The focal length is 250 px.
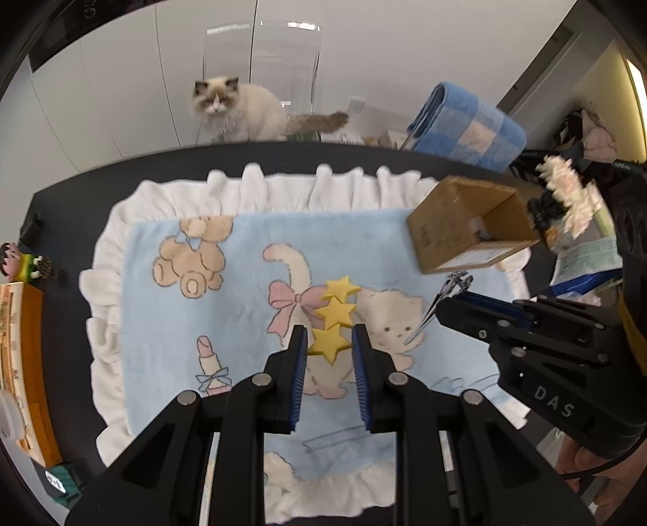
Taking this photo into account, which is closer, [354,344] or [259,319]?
[354,344]

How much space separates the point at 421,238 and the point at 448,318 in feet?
0.724

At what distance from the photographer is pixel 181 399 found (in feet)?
0.201

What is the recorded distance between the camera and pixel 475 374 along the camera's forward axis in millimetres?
321

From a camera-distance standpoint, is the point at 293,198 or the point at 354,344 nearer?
the point at 354,344

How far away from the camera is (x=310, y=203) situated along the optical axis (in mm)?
351

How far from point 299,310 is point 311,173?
223 mm

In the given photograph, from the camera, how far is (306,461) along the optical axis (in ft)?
0.764

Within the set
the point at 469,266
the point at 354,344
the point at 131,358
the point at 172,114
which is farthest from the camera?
the point at 172,114

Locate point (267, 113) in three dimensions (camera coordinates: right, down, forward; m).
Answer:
(-0.179, -0.444, 0.603)

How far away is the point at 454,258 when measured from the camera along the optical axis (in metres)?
0.290

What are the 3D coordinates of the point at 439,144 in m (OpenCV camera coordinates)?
(0.334, -0.375, 0.635)

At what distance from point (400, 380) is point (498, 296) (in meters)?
0.422

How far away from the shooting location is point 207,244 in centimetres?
29.4

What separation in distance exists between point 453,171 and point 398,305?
36.2cm

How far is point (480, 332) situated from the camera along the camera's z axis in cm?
13.1

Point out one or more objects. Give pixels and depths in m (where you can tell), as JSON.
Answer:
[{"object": "nail clipper", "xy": [438, 302]}, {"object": "rolled blue towel", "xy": [465, 126], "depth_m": 0.566}, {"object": "blue blanket", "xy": [226, 324], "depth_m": 0.271}, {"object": "open cardboard box", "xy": [469, 227], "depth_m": 0.253}, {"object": "cat", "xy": [238, 109], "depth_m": 0.516}]

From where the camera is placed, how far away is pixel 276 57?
0.714 m
